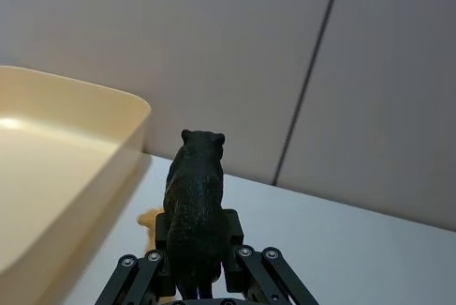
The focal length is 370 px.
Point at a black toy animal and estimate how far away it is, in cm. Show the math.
Pixel: (198, 224)
Endpoints: (166, 215), (222, 212)
Apparent span = √((222 − 166)² + (215 − 212)²) = 56 px
Real span ≈ 2.4 cm
Depth = focal length × real span / apparent span = 370 × 2.4 / 56 = 15.9 cm
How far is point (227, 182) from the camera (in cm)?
48.2
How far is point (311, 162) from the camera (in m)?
0.468
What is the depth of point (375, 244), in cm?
41.9
